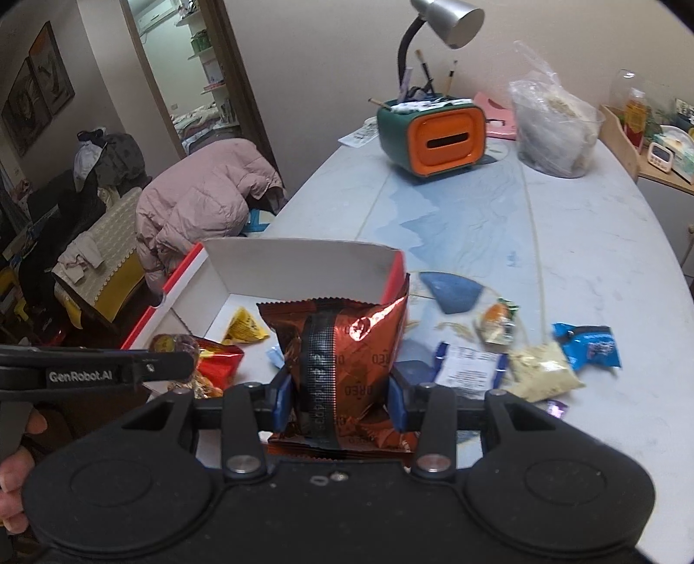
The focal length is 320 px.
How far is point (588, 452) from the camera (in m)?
0.049
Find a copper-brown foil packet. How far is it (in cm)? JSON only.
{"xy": [338, 345], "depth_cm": 12.3}
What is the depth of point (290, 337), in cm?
13.3
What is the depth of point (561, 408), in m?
0.260
